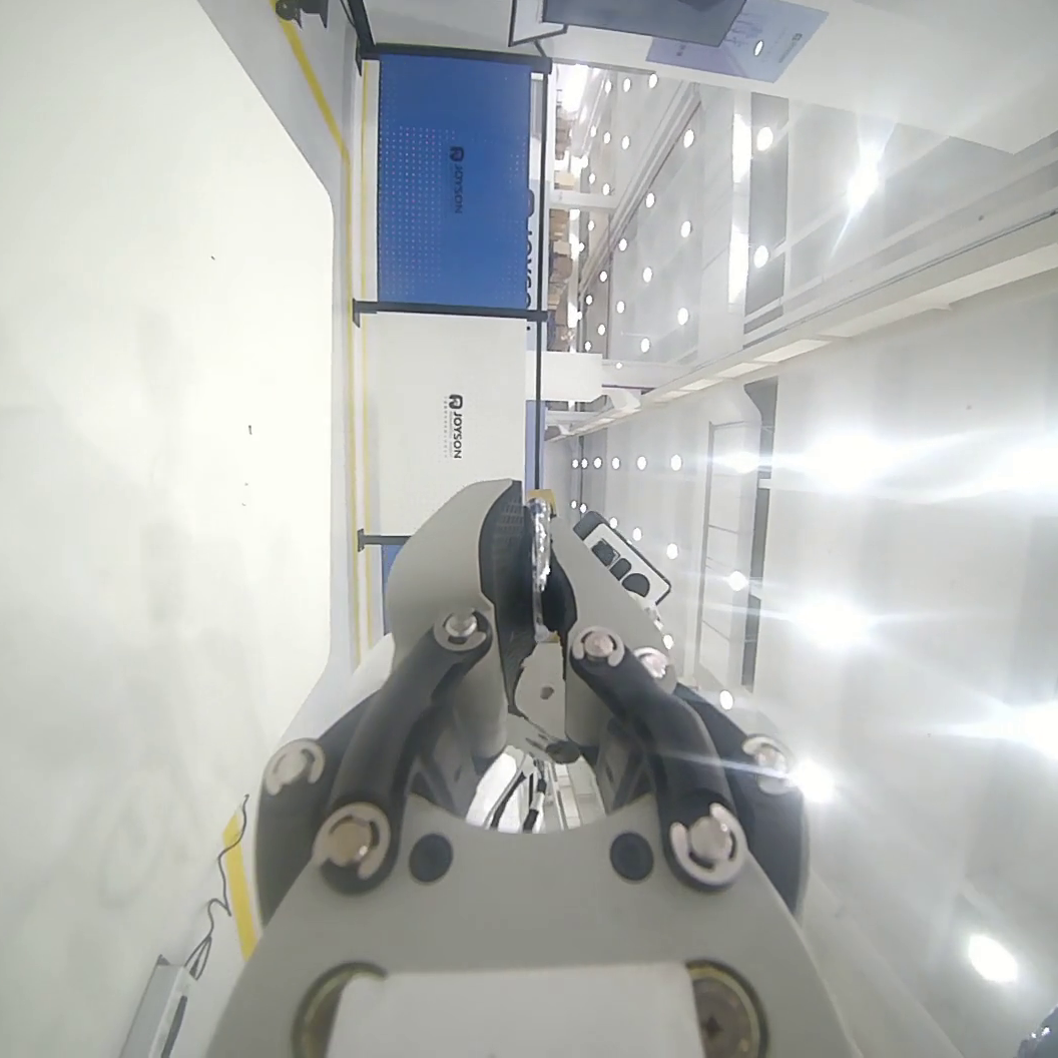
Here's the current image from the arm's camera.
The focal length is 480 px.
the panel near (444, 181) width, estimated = 3.0 feet
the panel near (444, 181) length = 4.8 feet
